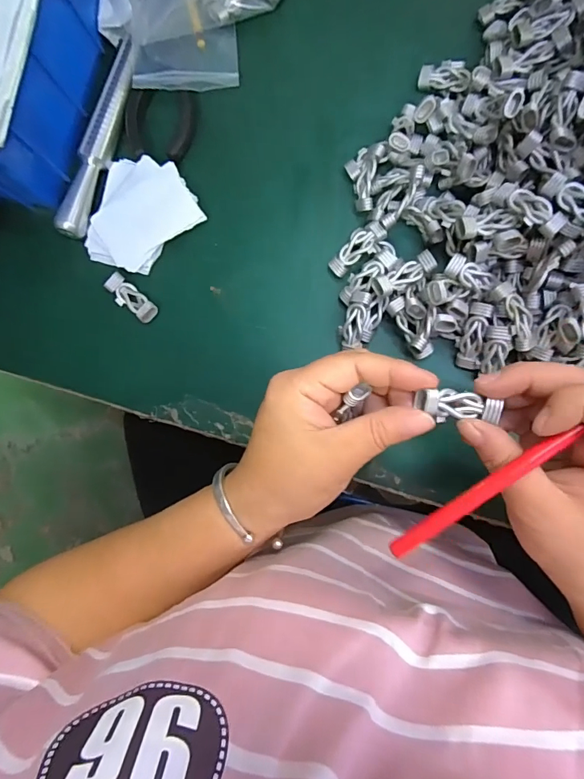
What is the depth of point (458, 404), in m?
0.21
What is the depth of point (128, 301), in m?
0.32
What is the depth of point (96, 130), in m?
0.32
